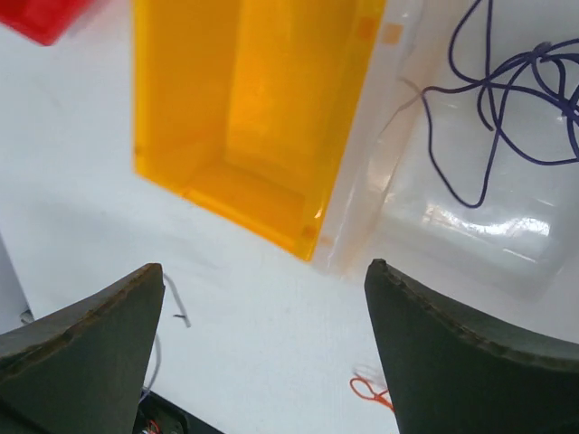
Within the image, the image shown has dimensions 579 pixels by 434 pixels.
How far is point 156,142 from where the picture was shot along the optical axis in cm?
22.3

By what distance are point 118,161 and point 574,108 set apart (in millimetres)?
331

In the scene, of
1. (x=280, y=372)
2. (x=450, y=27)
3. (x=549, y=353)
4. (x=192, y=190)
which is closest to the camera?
(x=549, y=353)

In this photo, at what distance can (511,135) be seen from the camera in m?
0.20

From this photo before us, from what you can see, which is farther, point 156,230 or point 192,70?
point 156,230

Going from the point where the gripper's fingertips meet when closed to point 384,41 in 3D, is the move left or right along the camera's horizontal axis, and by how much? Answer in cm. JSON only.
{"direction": "right", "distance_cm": 4.2}

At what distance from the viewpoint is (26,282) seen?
0.59 meters

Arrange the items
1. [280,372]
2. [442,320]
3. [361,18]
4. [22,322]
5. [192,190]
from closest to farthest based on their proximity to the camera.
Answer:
[442,320]
[361,18]
[192,190]
[280,372]
[22,322]

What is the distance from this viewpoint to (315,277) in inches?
11.49

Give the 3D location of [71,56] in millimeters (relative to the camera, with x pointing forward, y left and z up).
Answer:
(324, 187, 138)

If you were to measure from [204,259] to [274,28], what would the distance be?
0.663 feet

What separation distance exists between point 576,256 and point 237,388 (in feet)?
1.08

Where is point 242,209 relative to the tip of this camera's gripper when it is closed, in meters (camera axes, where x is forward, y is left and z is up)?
(0.103, 0.021, 0.024)

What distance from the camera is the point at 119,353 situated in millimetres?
101

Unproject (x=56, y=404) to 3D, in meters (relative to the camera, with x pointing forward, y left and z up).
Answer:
(0.071, 0.044, -0.036)

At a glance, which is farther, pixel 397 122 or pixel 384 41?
pixel 397 122

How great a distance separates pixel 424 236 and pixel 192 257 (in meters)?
0.21

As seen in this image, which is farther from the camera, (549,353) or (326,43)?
(326,43)

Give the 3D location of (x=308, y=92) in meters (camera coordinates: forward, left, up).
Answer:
(0.236, -0.011, 0.074)

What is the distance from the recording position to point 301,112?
0.797 ft

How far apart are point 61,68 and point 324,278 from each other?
295mm

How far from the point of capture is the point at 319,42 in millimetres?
221

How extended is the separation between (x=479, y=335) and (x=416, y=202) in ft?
0.53

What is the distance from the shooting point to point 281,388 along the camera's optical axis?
37.0cm

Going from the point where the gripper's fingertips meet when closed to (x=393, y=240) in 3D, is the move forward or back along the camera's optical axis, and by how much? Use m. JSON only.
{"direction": "forward", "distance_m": 0.100}

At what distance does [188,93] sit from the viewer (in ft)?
0.75

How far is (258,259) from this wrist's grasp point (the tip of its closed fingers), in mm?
167
